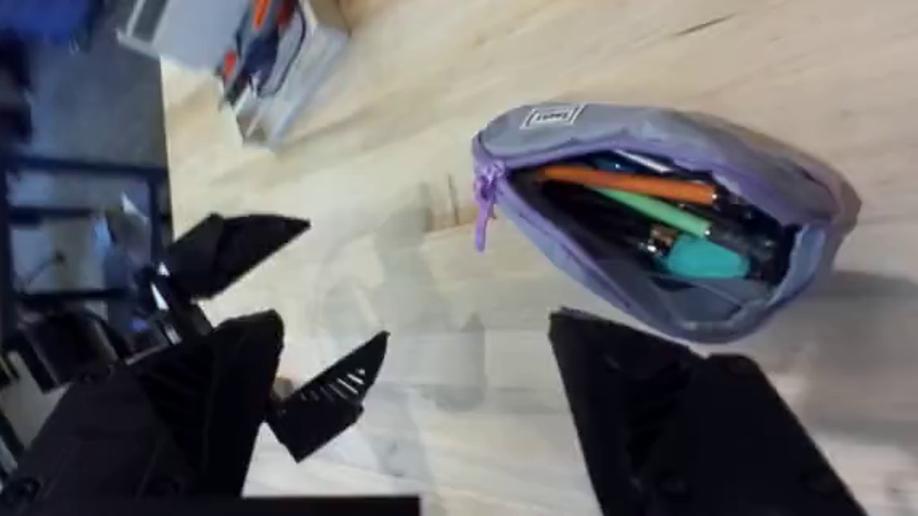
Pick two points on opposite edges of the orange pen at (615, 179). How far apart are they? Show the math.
Actual size ≈ 10.2 cm
Endpoints: (544, 168), (714, 195)
Size in pixels = √((714 - 544)² + (195 - 168)²) = 172 px
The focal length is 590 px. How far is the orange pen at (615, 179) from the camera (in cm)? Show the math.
Depth = focal length · actual size / size in pixels = 590 · 10.2 / 172 = 35.0 cm
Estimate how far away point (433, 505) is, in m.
0.55
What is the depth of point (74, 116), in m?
4.29
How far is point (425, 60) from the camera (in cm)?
52.7
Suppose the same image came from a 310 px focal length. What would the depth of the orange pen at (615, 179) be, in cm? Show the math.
Depth = focal length · actual size / size in pixels = 310 · 10.2 / 172 = 18.4 cm
